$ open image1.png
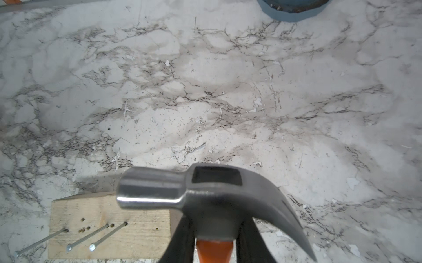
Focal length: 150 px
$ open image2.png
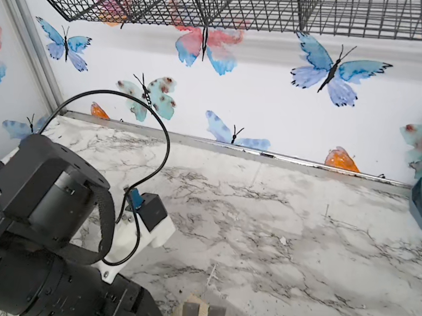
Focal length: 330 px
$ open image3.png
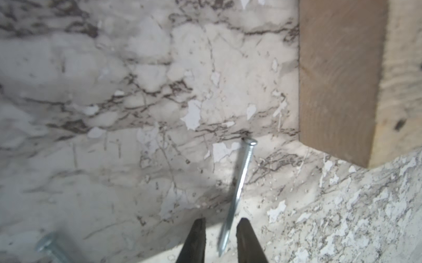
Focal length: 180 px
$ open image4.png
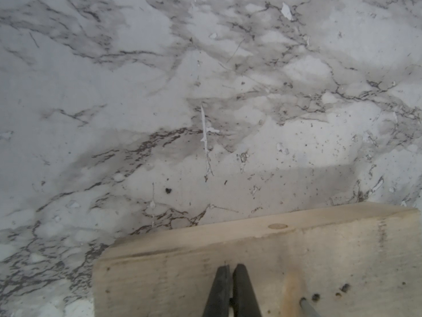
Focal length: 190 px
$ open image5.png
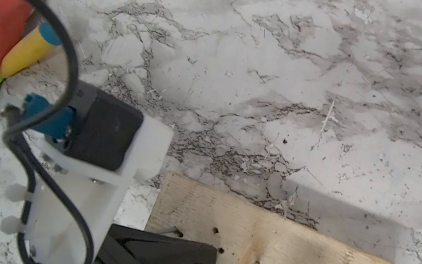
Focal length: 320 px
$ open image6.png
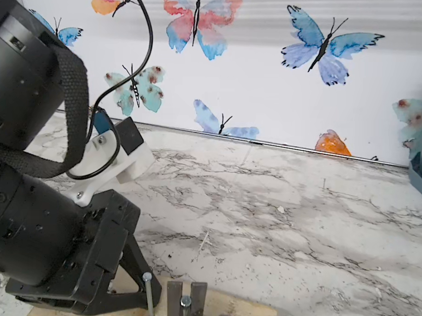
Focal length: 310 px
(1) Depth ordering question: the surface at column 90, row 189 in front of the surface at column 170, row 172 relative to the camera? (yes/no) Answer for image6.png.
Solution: yes
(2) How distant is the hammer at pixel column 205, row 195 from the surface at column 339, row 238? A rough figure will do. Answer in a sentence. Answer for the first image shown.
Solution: The straight-line distance between the surface at column 339, row 238 and the hammer at pixel column 205, row 195 is 236 millimeters.
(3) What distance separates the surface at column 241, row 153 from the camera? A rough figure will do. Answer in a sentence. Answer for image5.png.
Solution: The surface at column 241, row 153 lies at roughly 306 millimeters from the camera.
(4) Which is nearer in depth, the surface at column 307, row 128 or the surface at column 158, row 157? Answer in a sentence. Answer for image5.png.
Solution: For the surface at column 307, row 128 versus the surface at column 158, row 157, closer to the camera is the surface at column 158, row 157.
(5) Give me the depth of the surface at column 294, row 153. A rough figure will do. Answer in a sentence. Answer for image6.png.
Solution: The distance between the camera and the surface at column 294, row 153 comes out to 537 millimeters.
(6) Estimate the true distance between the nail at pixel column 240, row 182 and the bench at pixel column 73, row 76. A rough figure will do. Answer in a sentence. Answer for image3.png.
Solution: Going straight from the nail at pixel column 240, row 182 to the bench at pixel column 73, row 76 covers 87 millimeters.
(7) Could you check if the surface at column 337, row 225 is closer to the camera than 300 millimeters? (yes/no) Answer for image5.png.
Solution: yes
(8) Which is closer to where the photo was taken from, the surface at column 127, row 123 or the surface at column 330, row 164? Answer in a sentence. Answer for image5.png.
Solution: Looking at the surface at column 127, row 123 and the surface at column 330, row 164, the camera sits closer to the surface at column 127, row 123.
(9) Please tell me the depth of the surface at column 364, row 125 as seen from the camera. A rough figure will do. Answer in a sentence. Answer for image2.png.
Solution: The depth of the surface at column 364, row 125 is 551 millimeters.
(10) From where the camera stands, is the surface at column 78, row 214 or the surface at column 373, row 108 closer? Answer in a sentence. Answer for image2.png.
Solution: Comparing the surface at column 78, row 214 with the surface at column 373, row 108, the nearer to the camera is the surface at column 78, row 214.
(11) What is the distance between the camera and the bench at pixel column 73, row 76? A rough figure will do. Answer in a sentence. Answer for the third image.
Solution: The bench at pixel column 73, row 76 appears at a camera distance of 65 millimeters.
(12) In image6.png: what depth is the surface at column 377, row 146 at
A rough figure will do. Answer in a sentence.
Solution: The camera sees the surface at column 377, row 146 at a depth of 540 millimeters.
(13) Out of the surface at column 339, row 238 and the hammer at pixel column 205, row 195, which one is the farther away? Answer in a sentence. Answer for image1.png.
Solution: As for the surface at column 339, row 238 and the hammer at pixel column 205, row 195, the farther away is the surface at column 339, row 238.
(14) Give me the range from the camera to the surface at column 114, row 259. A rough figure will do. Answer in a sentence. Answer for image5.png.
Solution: From where the picture was taken, the surface at column 114, row 259 is about 179 millimeters away.
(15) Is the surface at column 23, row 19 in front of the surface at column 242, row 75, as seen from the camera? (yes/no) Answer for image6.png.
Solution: yes
